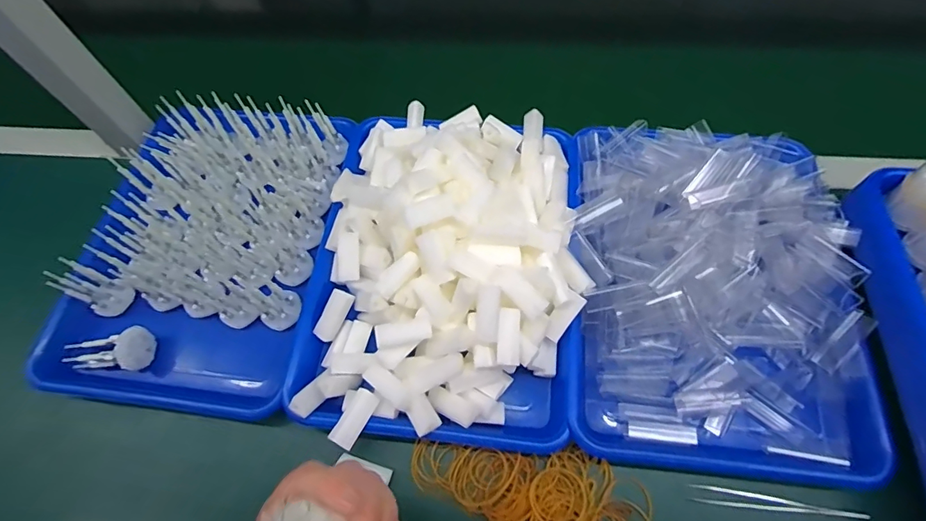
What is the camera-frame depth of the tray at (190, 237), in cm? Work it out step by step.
Opposite edges: (237, 94), (154, 406)
Physical span across the view ≈ 32.3 cm
Span in pixels = √((237 − 154)² + (406 − 94)²) = 323 px
Focal length ≈ 460 px
Distance = focal length × physical span / span in pixels = 460 × 32.3 / 323 = 46.0 cm
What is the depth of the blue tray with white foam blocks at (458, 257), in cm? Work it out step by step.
Opposite edges: (464, 110), (464, 435)
Physical span across the view ≈ 29.4 cm
Span in pixels = 435 − 110 = 325 px
Distance = focal length × physical span / span in pixels = 460 × 29.4 / 325 = 41.6 cm
